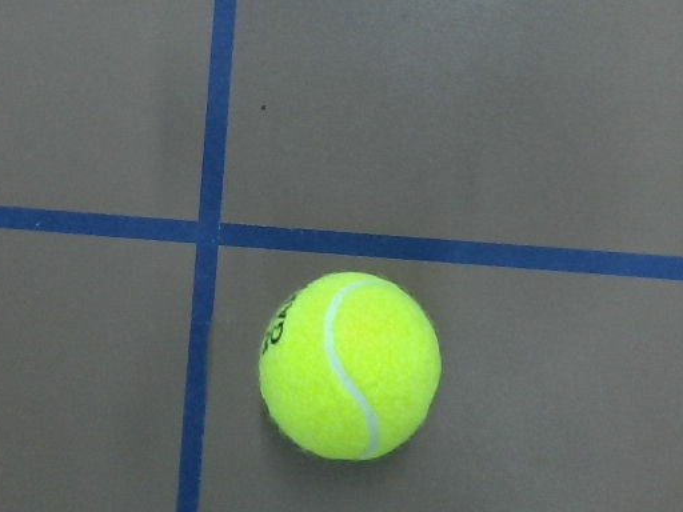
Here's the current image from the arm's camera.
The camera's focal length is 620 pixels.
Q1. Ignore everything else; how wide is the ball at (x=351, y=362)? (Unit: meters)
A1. 0.065 m

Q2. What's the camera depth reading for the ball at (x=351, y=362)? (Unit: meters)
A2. 0.207 m

